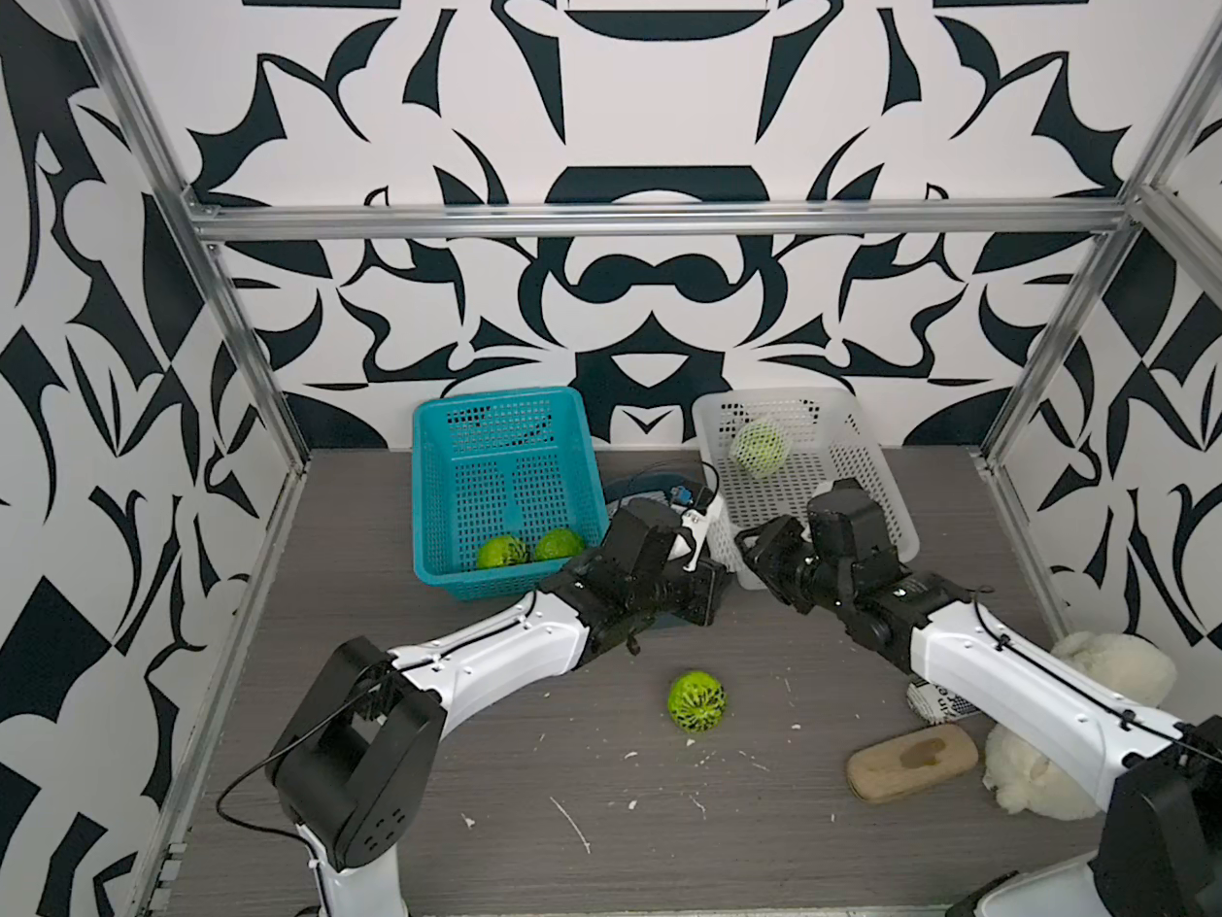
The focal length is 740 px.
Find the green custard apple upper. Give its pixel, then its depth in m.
(696, 703), 0.880 m
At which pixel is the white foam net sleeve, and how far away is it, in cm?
(760, 447), 112.8 cm
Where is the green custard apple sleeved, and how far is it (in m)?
(760, 450), 1.131 m
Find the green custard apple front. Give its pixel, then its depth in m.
(499, 552), 1.012 m
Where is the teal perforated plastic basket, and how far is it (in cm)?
(488, 465), 120.1 cm
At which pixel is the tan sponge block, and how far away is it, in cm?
(878, 769), 86.1 cm
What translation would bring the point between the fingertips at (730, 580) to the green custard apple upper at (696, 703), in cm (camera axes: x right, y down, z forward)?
-3.9, 14.8, 1.1
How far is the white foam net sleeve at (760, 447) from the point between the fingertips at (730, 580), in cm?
32.9
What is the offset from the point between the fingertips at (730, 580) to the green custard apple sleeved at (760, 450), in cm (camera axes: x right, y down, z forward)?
8.5, -18.1, 26.2
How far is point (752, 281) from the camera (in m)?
1.040
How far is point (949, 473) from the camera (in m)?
1.216
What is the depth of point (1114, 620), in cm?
96.9
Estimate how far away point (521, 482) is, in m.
1.184
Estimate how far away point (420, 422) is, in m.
1.131
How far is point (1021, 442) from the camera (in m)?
1.219
